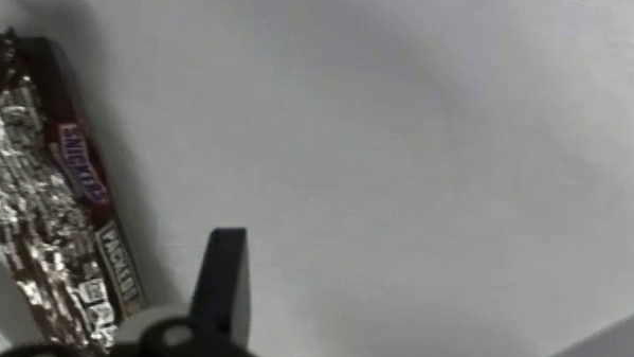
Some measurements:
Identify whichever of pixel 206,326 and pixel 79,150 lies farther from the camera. pixel 79,150
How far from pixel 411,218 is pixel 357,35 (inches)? 2.6in
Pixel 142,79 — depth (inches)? 10.0in
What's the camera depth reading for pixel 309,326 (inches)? 11.1in
